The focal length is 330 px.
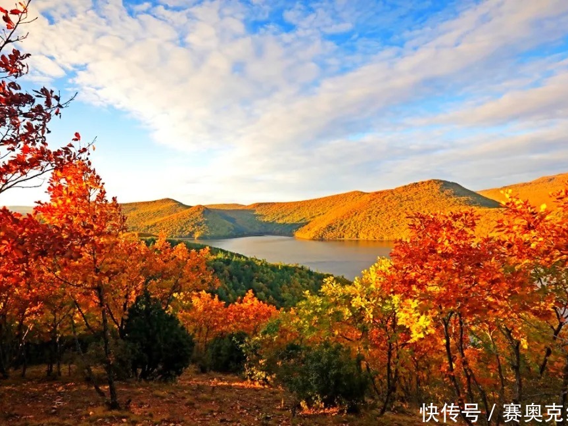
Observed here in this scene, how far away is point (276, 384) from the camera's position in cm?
1826

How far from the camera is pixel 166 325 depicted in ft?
54.5

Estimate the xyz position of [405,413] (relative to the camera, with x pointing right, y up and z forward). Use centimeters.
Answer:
(502, -843, 1453)

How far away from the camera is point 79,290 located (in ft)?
36.0

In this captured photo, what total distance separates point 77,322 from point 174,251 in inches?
330

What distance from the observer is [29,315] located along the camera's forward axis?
1547cm

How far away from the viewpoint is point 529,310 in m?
9.00

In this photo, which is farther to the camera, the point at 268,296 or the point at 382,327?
the point at 268,296

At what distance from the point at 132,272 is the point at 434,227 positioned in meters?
12.5

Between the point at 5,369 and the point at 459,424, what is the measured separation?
67.9 feet

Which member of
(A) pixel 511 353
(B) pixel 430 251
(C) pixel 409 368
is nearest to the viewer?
(B) pixel 430 251

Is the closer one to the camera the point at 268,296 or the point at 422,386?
the point at 422,386

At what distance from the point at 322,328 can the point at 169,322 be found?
324 inches

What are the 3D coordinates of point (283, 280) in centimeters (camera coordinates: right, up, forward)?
(-34, -1510, 7513)

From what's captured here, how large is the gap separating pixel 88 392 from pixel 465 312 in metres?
14.0

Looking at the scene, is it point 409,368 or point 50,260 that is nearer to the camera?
point 50,260

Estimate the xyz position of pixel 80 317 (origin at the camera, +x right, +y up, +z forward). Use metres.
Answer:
(-11.28, -5.77, 17.58)

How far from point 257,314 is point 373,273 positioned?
23385mm

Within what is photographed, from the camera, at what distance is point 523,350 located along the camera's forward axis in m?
15.2

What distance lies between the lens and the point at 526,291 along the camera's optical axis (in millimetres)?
8525

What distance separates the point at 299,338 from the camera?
2113cm

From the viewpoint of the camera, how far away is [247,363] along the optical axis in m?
21.8

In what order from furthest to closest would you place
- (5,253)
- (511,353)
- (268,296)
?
(268,296)
(511,353)
(5,253)
